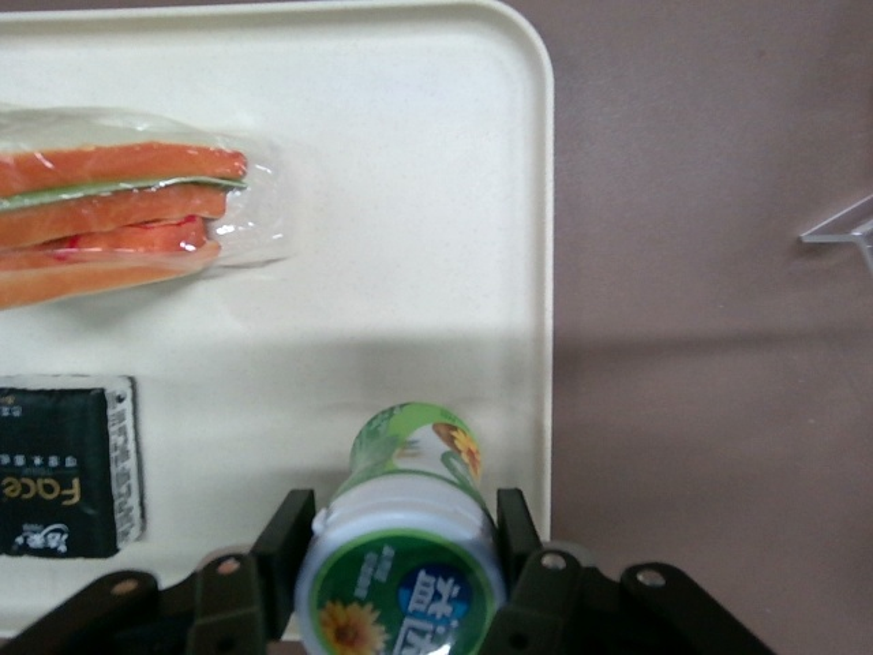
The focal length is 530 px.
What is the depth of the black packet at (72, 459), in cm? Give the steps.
Real size ~ 7.5 cm
Endpoints: (72, 375), (72, 557)
Size in pixels = 557 - 375 = 182 px
Depth = focal length * real size / size in pixels = 530 * 7.5 / 182 = 21.8 cm
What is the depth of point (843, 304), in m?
0.218
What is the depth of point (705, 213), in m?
0.216
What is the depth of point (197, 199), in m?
0.202
